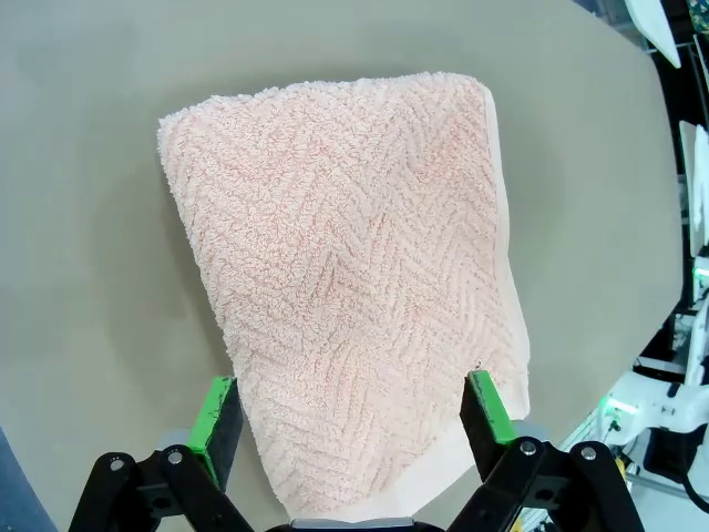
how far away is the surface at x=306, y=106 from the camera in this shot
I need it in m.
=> 0.171 meters.
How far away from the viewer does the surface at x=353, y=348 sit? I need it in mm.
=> 193 millimeters.
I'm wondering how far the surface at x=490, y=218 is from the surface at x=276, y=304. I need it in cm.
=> 13.5 centimeters.
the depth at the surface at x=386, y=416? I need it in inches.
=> 8.0 inches.
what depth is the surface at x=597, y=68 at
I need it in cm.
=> 46.9 centimeters.
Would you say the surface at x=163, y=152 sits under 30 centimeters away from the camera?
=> Yes.
